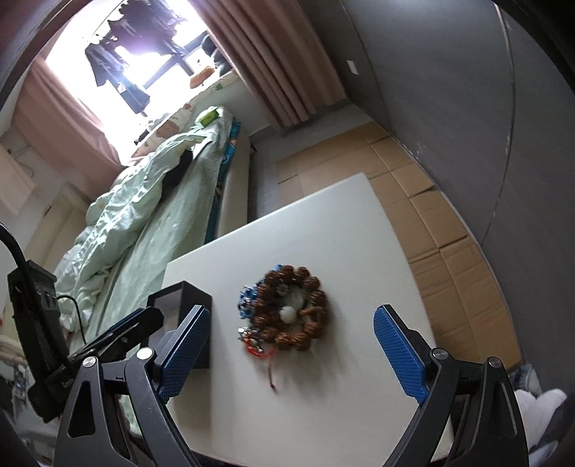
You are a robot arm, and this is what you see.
distance from camera to the point at column 195, row 92?
A. 58.9 centimetres B. 128.6 centimetres C. 280.5 centimetres D. 27.0 centimetres
-> B
Does the point at column 337, row 428 appear closer to the camera than the point at column 235, row 98 in this picture?
A. Yes B. No
-> A
how far is the point at column 235, row 98 from the point at column 421, row 311 in real life
A. 168.1 centimetres B. 106.8 centimetres C. 264.5 centimetres
-> A
For this image, determine the depth of the point at column 435, row 126.
A. 24.2 centimetres B. 50.2 centimetres
-> B
Hey, which is nearer the camera, the point at column 421, row 311 or the point at column 309, row 338?
A. the point at column 421, row 311 B. the point at column 309, row 338
-> A
